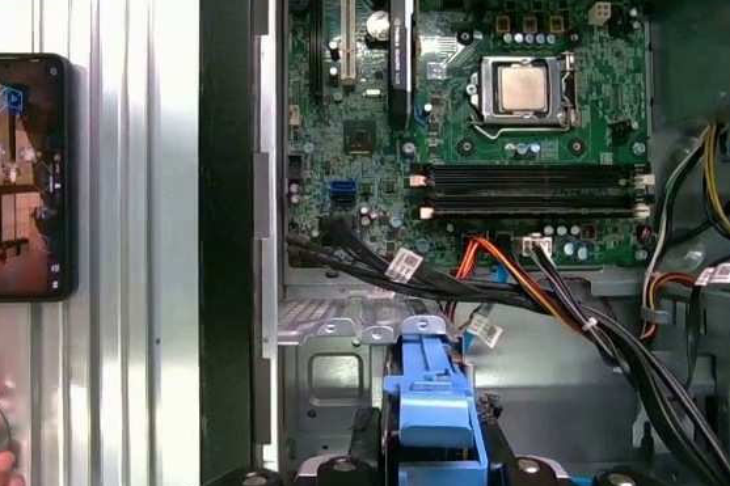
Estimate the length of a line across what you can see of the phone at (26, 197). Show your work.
Actual size ≈ 16.5 cm
Edge pixels: (26, 53), (26, 300)
Size in the image = 300 − 53 = 247 px
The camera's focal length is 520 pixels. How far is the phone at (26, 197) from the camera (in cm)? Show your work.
Distance from the camera = focal length × actual size ÷ size in the image = 520 × 16.5 ÷ 247 = 34.7 cm
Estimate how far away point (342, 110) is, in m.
0.344
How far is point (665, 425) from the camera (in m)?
0.246
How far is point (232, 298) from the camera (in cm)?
18.5
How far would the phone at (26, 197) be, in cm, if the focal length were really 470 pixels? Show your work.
Distance from the camera = focal length × actual size ÷ size in the image = 470 × 16.5 ÷ 247 = 31.4 cm
